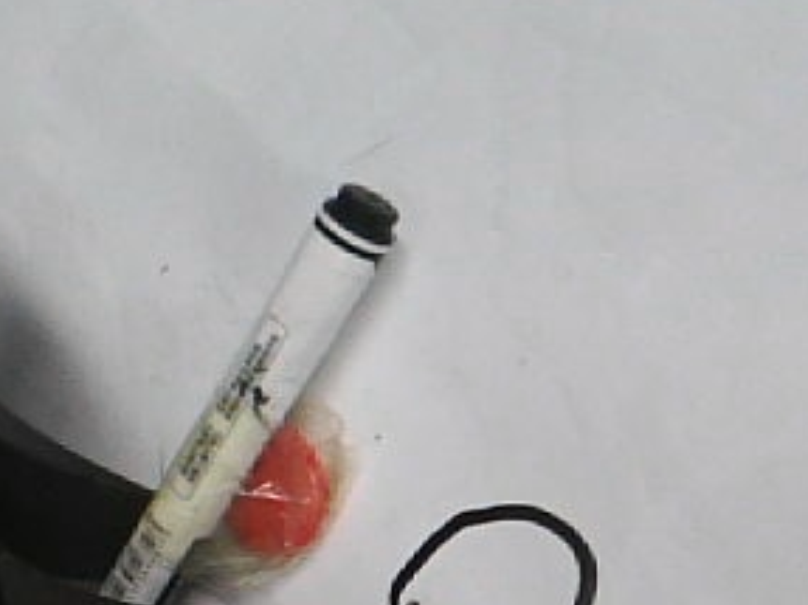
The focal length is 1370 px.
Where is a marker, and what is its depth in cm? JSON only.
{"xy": [330, 274], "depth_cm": 26.0}
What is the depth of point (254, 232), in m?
0.300
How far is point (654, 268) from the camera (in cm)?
23.7
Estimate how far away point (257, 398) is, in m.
0.272
